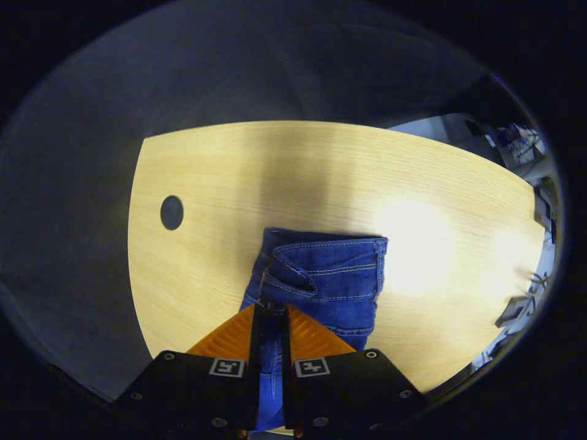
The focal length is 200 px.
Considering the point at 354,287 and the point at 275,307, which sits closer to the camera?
the point at 275,307

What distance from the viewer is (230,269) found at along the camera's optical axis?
0.732 ft

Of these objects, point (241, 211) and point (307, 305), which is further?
point (241, 211)

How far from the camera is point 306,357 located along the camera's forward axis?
71 mm

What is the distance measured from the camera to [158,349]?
29.0cm

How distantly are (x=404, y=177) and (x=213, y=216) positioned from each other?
226mm

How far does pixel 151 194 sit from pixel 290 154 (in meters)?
0.247

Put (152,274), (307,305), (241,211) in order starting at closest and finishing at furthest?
(307,305), (241,211), (152,274)

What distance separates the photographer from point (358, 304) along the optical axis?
16.4cm

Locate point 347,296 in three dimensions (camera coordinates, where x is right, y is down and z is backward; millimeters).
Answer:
(52, 79, -165)

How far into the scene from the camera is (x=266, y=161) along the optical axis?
8.27 inches

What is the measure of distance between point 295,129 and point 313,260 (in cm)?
16.0

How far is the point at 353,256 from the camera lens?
0.172 meters

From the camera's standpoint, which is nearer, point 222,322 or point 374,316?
point 374,316

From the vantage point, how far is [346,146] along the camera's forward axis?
187 mm

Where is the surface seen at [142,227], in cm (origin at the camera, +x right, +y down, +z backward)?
(-26.9, 1.3, -27.4)

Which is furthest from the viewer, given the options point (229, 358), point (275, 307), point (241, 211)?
point (241, 211)

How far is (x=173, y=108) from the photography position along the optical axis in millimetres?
288

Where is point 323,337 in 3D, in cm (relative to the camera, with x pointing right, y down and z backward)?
(2.0, 7.5, -9.2)

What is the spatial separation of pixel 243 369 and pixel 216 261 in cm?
19.1

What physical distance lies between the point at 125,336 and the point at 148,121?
0.550 m

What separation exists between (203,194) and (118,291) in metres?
0.311

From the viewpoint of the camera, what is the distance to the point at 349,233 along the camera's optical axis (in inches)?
7.35
